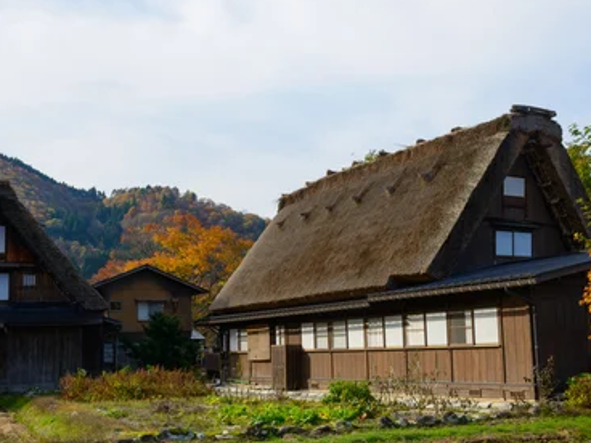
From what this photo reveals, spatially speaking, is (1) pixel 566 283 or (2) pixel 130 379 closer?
(1) pixel 566 283

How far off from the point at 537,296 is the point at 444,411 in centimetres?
395

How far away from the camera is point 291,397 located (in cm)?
2351

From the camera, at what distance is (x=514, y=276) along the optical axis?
17.5m

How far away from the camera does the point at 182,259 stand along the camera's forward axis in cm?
5694

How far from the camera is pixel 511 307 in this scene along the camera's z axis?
18.5m

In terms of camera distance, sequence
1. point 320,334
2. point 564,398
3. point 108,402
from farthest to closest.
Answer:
point 320,334 → point 108,402 → point 564,398

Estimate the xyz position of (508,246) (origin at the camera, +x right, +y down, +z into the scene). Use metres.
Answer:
(6.91, 0.81, 24.39)

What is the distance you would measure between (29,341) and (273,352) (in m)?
10.7

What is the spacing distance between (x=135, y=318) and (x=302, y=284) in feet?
65.3

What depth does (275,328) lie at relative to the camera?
30.4 m

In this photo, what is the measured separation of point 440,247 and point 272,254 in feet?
42.2

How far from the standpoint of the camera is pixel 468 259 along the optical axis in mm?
23048

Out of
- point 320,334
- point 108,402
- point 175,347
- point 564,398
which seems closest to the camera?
point 564,398

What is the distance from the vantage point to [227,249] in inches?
2249

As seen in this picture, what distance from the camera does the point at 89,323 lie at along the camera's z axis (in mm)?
31491

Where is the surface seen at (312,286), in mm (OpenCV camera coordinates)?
(601, 2300, 26717)

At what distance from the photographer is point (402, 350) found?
73.4 ft

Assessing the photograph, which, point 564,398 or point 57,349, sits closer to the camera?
point 564,398

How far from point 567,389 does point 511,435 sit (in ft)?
18.4

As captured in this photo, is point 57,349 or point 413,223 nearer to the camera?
point 413,223

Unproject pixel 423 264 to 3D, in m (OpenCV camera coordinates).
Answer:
(3.66, 1.22, 21.59)

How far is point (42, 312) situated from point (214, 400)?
13.9m
